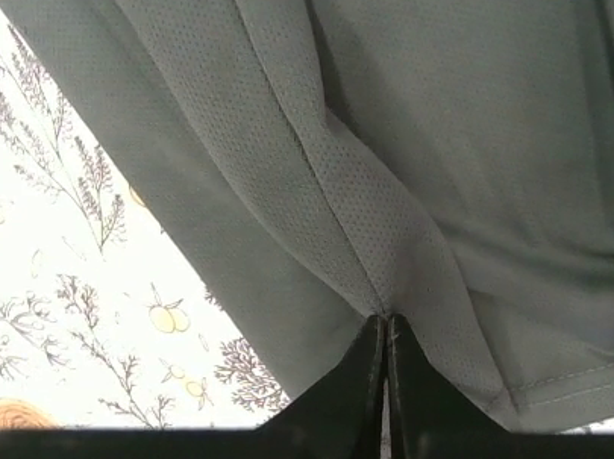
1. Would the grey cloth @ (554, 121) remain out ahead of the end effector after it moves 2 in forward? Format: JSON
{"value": false}
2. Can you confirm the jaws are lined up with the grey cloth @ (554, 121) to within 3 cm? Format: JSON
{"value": false}
